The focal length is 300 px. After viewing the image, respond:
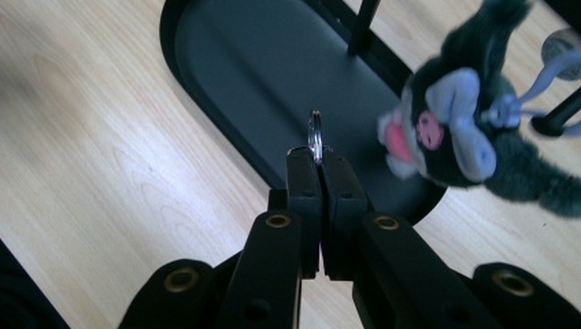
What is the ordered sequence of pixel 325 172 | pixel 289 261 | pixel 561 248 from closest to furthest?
1. pixel 289 261
2. pixel 325 172
3. pixel 561 248

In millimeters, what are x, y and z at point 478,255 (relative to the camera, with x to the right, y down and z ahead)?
(169, 82, 264)

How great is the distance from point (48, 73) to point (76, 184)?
0.116 meters

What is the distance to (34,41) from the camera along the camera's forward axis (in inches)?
11.72

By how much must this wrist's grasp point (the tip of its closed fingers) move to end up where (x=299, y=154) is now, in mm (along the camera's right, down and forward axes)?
(-5, -10, 4)

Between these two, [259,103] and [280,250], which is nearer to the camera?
[280,250]

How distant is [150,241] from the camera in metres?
0.277

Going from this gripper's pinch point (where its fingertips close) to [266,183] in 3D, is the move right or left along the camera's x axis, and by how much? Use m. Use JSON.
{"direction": "left", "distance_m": 0.030}

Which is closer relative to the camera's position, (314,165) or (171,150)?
(314,165)

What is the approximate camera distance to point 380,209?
27.0 cm

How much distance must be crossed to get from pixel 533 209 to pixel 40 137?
0.469 meters

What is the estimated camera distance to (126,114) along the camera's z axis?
28.8 cm

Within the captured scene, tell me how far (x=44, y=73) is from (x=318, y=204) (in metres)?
0.346

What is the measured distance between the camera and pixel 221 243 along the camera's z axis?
0.901ft

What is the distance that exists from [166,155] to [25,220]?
0.493ft

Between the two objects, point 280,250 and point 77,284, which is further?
point 77,284

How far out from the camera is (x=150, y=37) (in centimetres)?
29.2

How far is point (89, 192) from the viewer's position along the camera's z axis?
0.283 meters

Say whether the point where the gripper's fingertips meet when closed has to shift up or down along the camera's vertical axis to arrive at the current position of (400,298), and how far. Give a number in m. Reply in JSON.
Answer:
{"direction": "down", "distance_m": 0.018}

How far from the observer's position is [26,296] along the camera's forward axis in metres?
0.284

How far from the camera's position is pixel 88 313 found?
0.274m

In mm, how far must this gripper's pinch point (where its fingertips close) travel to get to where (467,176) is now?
77

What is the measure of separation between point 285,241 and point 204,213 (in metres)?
0.227

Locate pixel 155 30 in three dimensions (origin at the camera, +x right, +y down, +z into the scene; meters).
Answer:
(-0.133, -0.132, 0.292)

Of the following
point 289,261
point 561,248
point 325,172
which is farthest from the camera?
point 561,248

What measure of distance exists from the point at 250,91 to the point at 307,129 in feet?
0.216

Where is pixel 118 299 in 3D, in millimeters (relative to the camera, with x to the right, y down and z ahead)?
(-159, 126, 274)
